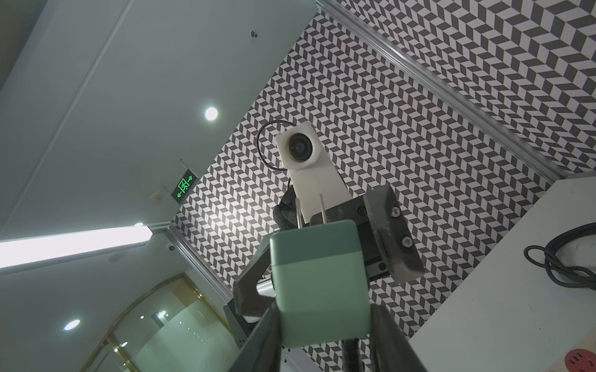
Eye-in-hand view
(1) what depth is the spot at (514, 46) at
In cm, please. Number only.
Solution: 40.3
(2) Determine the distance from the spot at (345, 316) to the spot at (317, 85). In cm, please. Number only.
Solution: 75.7
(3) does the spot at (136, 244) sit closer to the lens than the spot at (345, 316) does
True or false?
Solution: false
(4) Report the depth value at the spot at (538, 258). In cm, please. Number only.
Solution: 44.0
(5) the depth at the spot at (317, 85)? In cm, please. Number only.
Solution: 72.5
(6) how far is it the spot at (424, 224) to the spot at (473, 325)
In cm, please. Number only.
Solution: 26.6
